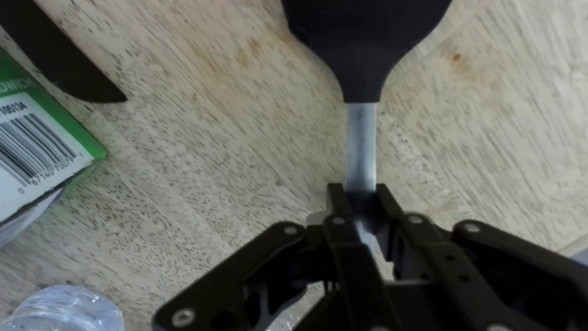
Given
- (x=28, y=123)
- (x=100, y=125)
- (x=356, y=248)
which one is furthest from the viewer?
(x=100, y=125)

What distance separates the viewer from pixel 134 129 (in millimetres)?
173

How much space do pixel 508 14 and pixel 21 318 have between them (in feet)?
0.967

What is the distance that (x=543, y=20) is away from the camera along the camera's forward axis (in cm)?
14.5

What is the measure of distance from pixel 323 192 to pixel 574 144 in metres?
0.125

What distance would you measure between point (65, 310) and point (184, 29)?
17.6 centimetres

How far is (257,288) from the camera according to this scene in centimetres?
9.7

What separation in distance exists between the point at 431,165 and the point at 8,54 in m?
0.209

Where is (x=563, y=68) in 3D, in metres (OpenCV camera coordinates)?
(0.120, -0.045, 0.151)

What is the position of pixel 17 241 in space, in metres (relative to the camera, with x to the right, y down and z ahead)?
(-0.168, 0.044, 0.203)

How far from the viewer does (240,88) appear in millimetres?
162

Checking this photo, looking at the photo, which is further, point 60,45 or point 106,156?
point 106,156

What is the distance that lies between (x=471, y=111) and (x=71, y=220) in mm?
224

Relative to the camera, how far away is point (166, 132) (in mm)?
173

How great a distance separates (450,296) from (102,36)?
0.566 ft

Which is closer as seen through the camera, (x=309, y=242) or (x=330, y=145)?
(x=309, y=242)

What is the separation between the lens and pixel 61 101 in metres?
0.167

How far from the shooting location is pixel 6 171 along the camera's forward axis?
127mm

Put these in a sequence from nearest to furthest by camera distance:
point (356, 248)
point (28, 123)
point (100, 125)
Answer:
point (356, 248)
point (28, 123)
point (100, 125)

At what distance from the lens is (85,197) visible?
189mm

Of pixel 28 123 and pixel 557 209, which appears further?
pixel 557 209

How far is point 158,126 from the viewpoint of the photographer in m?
0.172

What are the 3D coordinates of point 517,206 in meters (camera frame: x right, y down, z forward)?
(0.117, 0.020, 0.179)
